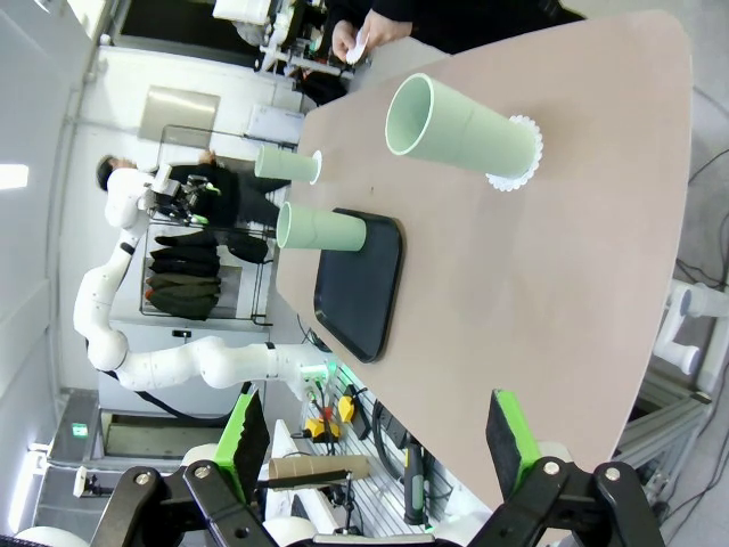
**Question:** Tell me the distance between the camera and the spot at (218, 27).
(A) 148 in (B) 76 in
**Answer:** (A) 148 in

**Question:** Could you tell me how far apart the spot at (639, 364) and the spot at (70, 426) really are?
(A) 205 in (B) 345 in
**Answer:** (A) 205 in

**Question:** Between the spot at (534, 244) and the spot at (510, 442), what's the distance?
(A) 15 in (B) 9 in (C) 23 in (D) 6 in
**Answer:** (A) 15 in

